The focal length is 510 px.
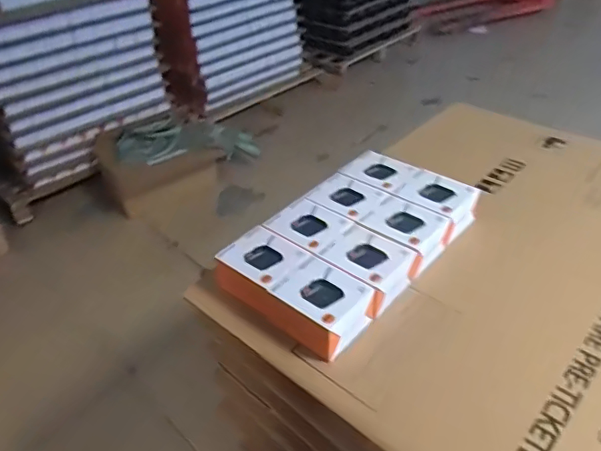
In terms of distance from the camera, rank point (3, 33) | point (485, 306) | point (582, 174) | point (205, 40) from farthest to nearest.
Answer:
point (205, 40), point (3, 33), point (582, 174), point (485, 306)

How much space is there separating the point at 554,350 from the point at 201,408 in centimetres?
110.6

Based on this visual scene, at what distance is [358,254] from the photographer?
0.736 m

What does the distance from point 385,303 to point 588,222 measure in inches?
15.00

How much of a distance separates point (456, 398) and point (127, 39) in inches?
81.66

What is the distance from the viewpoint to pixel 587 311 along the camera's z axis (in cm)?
71.2

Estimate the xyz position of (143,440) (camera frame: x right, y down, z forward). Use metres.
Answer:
(-0.466, 0.640, 1.508)

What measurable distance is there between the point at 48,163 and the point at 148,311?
76.4 cm

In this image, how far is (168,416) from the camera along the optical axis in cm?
152.8

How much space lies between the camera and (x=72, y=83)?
2116 millimetres

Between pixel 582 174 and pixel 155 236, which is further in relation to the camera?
pixel 155 236

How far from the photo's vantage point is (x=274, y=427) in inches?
31.62

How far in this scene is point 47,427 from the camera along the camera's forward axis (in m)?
1.577

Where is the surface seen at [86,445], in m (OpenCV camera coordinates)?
(-0.646, 0.662, 1.519)

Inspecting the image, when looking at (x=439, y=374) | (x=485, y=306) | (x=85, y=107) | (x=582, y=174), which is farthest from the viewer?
(x=85, y=107)

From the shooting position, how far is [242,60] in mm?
2778

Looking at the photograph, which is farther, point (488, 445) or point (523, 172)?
point (523, 172)

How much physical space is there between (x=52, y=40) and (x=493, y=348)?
6.644ft

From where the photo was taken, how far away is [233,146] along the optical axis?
2325 mm

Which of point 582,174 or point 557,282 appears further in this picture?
point 582,174

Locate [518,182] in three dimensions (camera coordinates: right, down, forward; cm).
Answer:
(40.1, -7.9, 95.7)

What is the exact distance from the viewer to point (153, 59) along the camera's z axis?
2.274 meters

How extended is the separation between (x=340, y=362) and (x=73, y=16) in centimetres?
197.5
